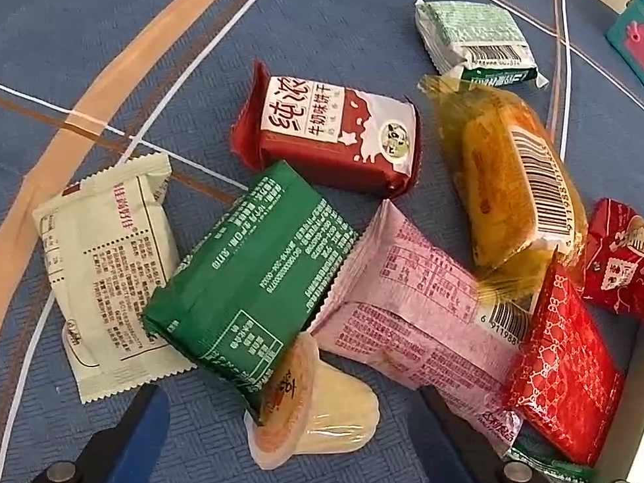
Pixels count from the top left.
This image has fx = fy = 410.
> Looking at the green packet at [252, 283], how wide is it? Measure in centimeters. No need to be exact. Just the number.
4
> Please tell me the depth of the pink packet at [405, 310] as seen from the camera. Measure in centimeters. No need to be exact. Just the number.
13
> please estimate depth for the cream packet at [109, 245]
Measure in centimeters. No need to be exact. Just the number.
14
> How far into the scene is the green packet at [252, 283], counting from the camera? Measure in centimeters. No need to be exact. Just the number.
13
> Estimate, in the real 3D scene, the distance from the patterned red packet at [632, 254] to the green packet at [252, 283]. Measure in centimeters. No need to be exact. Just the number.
17
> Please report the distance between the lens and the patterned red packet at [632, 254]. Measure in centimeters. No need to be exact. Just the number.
14
